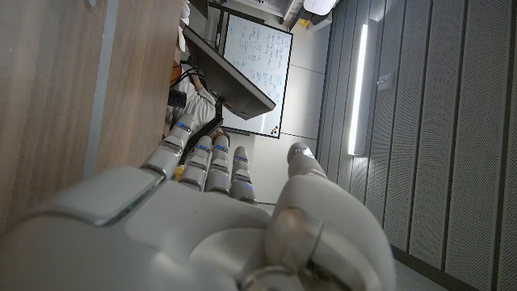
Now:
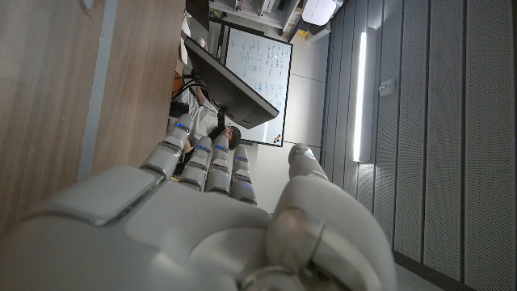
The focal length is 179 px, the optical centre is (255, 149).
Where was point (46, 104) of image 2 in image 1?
[57, 99]
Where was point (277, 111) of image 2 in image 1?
[274, 104]
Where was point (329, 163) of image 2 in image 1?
[324, 156]
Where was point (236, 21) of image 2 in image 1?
[236, 7]
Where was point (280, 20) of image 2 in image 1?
[281, 8]
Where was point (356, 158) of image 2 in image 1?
[351, 152]
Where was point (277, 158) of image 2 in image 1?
[274, 148]
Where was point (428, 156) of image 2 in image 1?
[420, 151]
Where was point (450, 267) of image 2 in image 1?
[433, 258]
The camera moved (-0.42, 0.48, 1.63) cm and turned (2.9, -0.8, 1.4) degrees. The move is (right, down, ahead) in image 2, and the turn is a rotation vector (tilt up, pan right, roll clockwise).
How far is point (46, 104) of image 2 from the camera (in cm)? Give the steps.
Match in image 1: (57, 99)
Lens distortion: small
Without the rotation = (57, 99) rotated by (-2.9, 0.8, -1.4) degrees = (64, 114)
Parallax in x = 64 - 46 = 18 px
Pixels from centre = 64 - 255 = -191 px
Depth = (focal length × move right - pixels from centre × move ahead) / parallax = (179 × (-0.42) - (-191) × 1.63) / 18 = (-75.18 - (-311.33)) / 18 = 236.15 / 18 = 13.1 cm
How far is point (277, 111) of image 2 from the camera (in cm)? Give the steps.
Match in image 1: (274, 104)
Lens distortion: small
Without the rotation = (274, 104) rotated by (-2.9, 0.8, -1.4) degrees = (275, 113)
Parallax in x = 275 - 277 = -2 px, too small to triangulate
Depth by eye ≈ 62.5 cm
